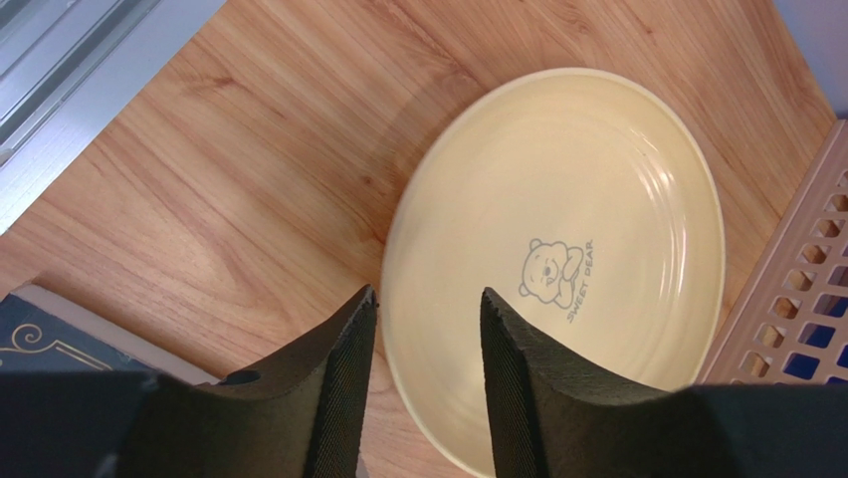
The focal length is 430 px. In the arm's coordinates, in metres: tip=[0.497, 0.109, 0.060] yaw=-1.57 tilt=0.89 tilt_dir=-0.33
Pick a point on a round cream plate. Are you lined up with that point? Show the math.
Round cream plate: pixel (557, 211)
Where the gripper would land if it went straight down: (392, 280)
Offset right in the image ≈ 0.089 m
Offset up in the image ≈ 0.032 m
Image right, in the arm's axes = (cos(yaw), sin(yaw)) = (cos(-1.57), sin(-1.57)) = (0.001, -1.000)
Image up, in the arm's axes = (-sin(yaw), cos(yaw)) = (1.000, 0.001)
Move = offset right × image right + offset up × image up = 0.089 × (0.001, -1.000) + 0.032 × (1.000, 0.001) = (0.032, -0.089) m
Target = tip + move = (0.497, 0.109) + (0.032, -0.089) = (0.529, 0.020) m
Length of the move = √(0.032² + (-0.089)²) = 0.095 m
Lined up (within 0.02 m)? 0.095 ≥ 0.02, so no
